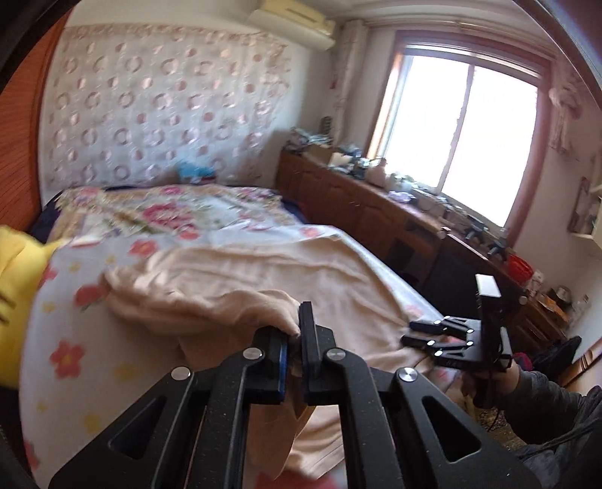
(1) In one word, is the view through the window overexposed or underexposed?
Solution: Overexposed
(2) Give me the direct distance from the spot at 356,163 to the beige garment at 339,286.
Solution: 1.76 m
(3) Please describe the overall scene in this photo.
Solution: The photo shows a bedroom in which a black gripper holds a piece of beige fabric over a bed with floral bedding. Wooden cabinets covered with assorted items run beneath a bright window, and a patterned curtain hangs on the far wall. At the right, a person's hand holds another black gripper-like device.
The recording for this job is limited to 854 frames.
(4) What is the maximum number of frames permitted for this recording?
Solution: 854 frames
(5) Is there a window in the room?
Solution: Yes, there is.
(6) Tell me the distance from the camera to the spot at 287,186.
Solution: 2.20 m
